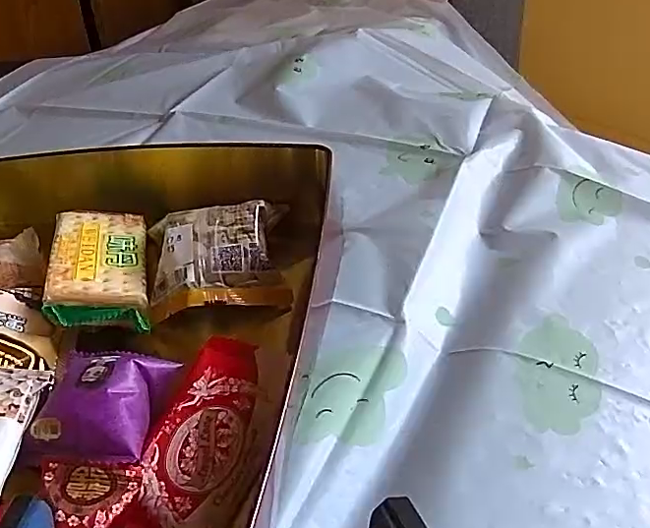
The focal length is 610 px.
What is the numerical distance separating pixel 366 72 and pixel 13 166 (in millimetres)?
316

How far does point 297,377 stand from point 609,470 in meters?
0.137

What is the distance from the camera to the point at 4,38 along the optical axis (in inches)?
38.42

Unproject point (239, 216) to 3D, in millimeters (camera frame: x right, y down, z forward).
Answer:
(-41, -23, 288)

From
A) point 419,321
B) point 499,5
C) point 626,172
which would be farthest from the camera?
point 499,5

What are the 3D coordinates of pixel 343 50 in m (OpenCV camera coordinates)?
(0.023, -0.196, 0.534)

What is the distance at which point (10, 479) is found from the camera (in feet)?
0.610

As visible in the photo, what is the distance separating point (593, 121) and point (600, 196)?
0.616m

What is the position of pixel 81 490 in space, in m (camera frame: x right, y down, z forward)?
(-0.079, 0.074, 0.176)

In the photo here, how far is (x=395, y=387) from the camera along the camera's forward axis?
0.842ft

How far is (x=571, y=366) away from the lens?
262mm

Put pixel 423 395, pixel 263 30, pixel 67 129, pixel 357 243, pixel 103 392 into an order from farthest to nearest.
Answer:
1. pixel 263 30
2. pixel 67 129
3. pixel 357 243
4. pixel 423 395
5. pixel 103 392

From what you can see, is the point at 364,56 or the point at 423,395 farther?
the point at 364,56

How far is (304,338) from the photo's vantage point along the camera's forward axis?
21.1cm

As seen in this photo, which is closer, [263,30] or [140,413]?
[140,413]

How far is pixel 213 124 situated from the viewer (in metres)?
0.461

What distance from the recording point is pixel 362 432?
9.37 inches

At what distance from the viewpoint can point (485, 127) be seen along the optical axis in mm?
444

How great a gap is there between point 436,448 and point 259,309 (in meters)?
0.107

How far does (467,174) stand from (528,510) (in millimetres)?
226

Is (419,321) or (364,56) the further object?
(364,56)

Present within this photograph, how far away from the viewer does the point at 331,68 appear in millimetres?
520

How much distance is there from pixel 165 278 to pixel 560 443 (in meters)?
0.189
